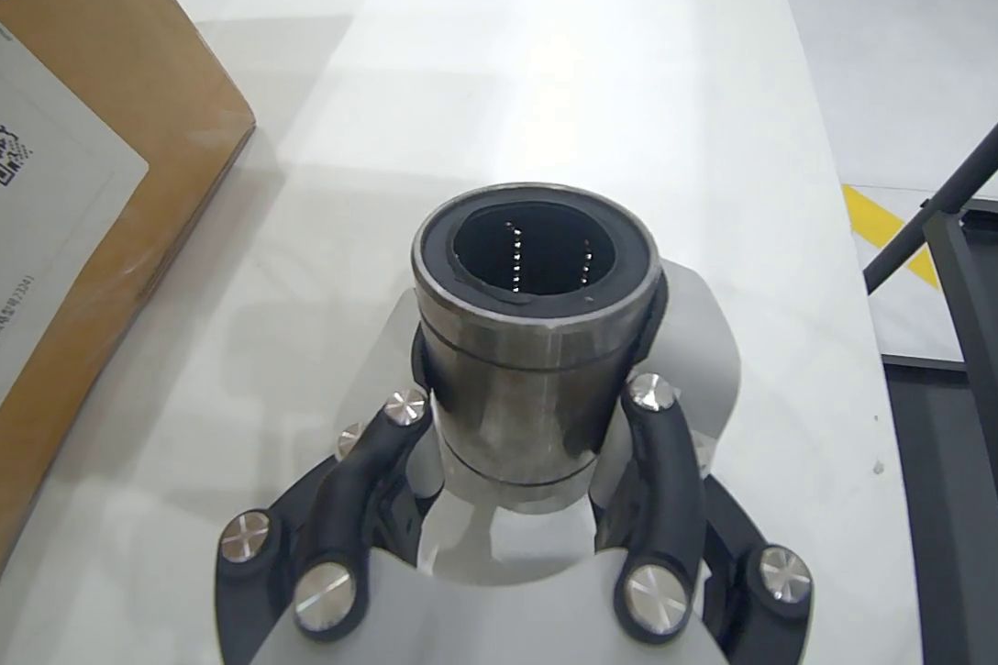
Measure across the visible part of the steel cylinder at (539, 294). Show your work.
True span ≈ 7.5 cm
Endpoints: (533, 183), (550, 497)
Span in pixels = √((550 − 533)² + (497 − 183)²) = 314 px
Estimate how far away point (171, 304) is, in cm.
18.9
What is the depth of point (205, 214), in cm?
21.3
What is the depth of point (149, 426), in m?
0.16
